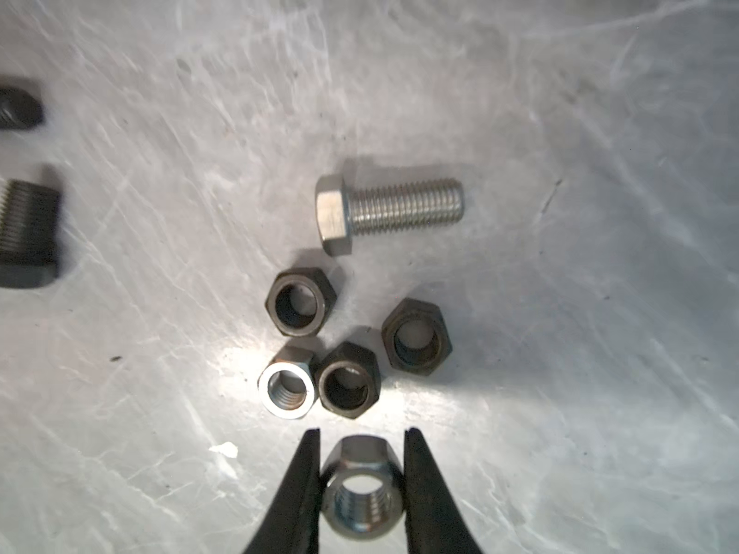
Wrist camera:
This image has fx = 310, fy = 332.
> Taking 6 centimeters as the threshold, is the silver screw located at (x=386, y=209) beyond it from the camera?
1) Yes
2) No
1) Yes
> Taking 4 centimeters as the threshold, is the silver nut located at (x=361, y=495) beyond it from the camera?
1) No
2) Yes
2) Yes
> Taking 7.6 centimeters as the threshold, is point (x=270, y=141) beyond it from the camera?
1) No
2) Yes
2) Yes
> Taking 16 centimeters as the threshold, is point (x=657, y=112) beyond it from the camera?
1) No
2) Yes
1) No
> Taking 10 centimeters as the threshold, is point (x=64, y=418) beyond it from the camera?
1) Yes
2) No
1) Yes
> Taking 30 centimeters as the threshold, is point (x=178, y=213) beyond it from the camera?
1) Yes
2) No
2) No
